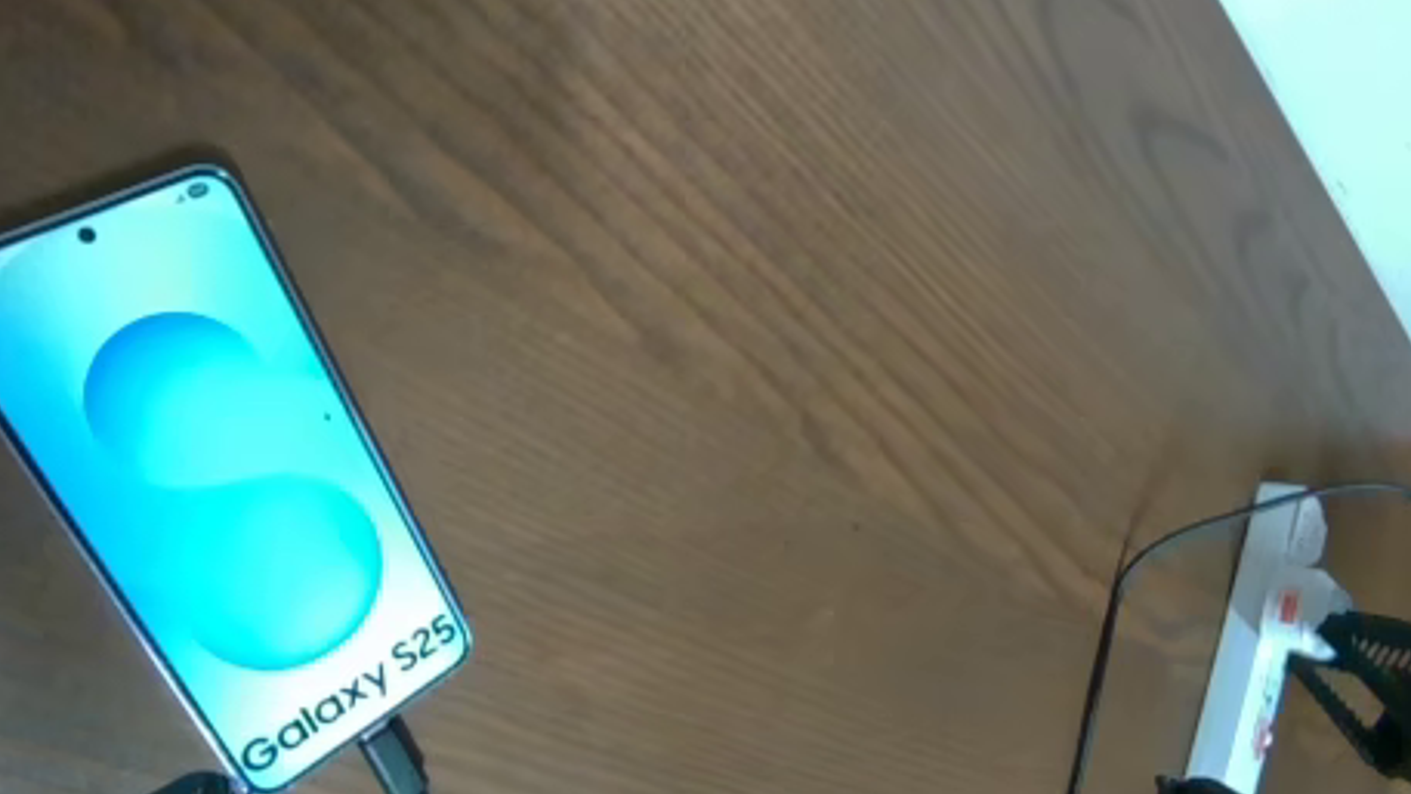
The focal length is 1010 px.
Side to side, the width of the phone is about 2.8 inches.
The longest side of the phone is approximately 5.7 inches.
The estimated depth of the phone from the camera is 8.8 inches.
